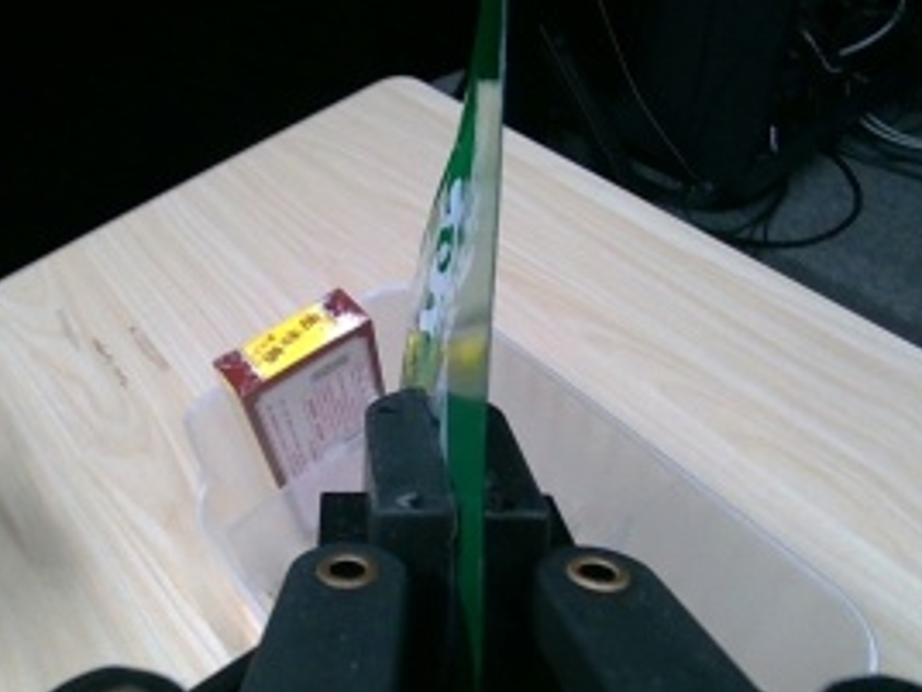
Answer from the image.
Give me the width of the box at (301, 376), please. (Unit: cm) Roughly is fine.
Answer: 6 centimetres
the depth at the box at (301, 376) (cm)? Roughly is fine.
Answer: 29 centimetres
